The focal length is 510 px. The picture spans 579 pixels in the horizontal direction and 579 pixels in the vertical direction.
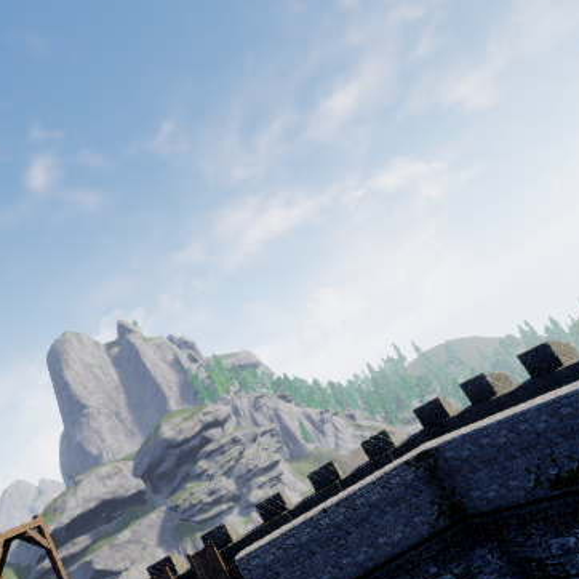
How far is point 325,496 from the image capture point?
2308cm

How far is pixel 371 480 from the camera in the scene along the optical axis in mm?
19095

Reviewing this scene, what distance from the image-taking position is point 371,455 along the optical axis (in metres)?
23.4

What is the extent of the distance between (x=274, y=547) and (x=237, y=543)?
4747 mm

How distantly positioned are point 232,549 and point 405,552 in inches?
334

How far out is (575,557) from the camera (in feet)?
53.7

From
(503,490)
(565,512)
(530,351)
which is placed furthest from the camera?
(530,351)

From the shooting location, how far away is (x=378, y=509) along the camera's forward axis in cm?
1888

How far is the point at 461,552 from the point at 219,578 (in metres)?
9.08

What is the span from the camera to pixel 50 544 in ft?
76.8

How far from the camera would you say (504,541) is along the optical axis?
1780 centimetres

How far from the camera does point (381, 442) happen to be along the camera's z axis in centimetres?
2345

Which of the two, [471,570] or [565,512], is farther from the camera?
[471,570]

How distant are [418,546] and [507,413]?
6.07 metres

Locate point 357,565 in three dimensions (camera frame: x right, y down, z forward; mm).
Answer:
(2424, 10029, 18619)

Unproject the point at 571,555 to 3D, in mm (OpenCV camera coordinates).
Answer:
(8848, 8397, 16440)

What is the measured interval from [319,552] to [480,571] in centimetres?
559

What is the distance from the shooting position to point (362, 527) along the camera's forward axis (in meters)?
18.8

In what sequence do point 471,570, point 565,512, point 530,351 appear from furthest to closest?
point 530,351 → point 471,570 → point 565,512

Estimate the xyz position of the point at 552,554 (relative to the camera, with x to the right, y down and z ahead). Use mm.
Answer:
(8475, 8581, 16876)

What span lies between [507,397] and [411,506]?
5.76m

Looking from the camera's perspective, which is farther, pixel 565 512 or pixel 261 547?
pixel 261 547
